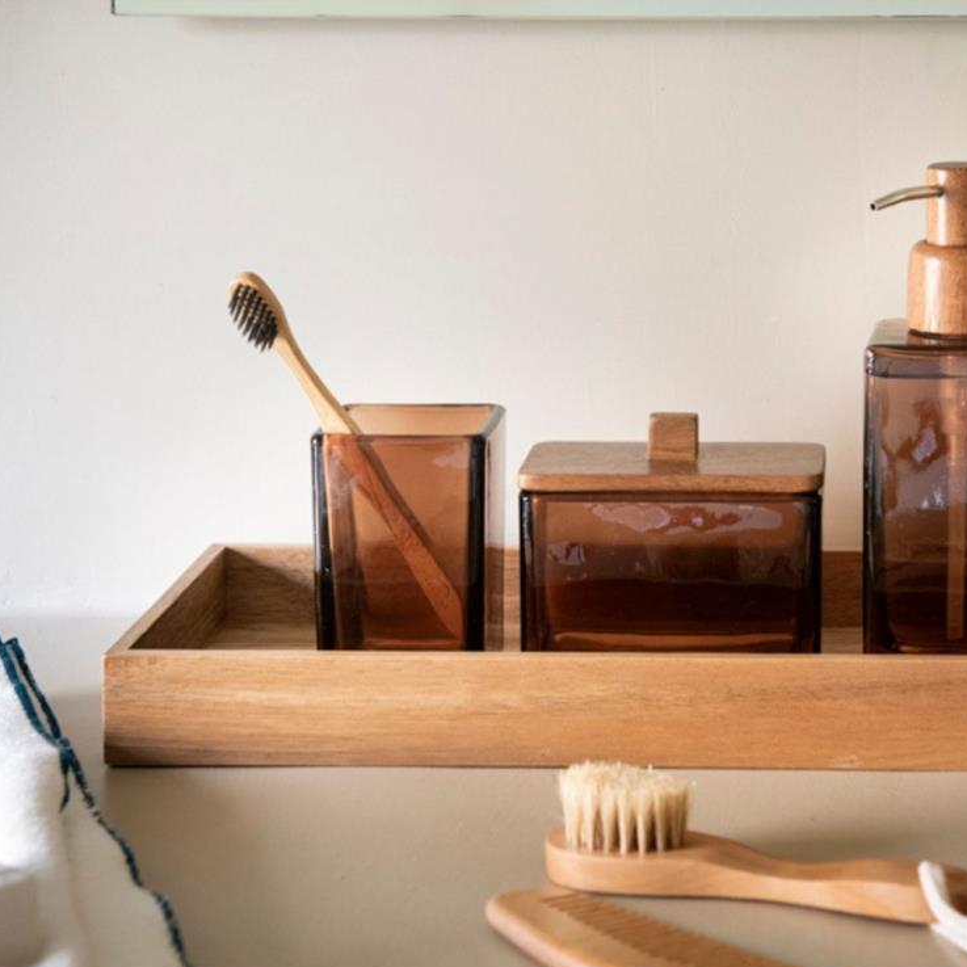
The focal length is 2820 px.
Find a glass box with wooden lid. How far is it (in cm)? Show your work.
Position in the image: (671, 545)
Endpoints: (524, 545), (818, 545)
Span in the image = 818 - 524 = 294 px
True span ≈ 10.6 cm
Depth = focal length * true span / span in the image = 2820 * 10.6 / 294 = 101.7 cm
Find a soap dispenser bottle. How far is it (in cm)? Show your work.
Position in the image: (958, 442)
Endpoints: (954, 651), (958, 163)
Span in the image = sqrt((958 - 954)^2 + (651 - 163)^2) = 488 px
True span ≈ 17.6 cm
Depth = focal length * true span / span in the image = 2820 * 17.6 / 488 = 101.7 cm
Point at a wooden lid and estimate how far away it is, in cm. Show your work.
Position in the image: (673, 465)
Endpoints: (524, 465), (820, 465)
Span in the image = 820 - 524 = 296 px
True span ≈ 10.8 cm
Depth = focal length * true span / span in the image = 2820 * 10.8 / 296 = 102.9 cm
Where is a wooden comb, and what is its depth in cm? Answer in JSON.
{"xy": [678, 966], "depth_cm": 83.1}
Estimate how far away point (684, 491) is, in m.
1.01
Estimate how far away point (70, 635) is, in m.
1.17
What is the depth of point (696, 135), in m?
1.14
